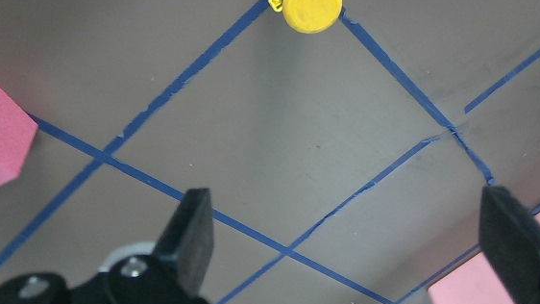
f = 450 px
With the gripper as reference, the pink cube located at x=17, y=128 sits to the left.
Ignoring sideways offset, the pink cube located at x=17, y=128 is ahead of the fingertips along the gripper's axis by 17.1 centimetres.
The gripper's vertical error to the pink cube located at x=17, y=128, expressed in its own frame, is 3.0 centimetres down.
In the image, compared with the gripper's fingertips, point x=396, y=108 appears higher.
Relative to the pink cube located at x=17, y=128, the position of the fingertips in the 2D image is lower.
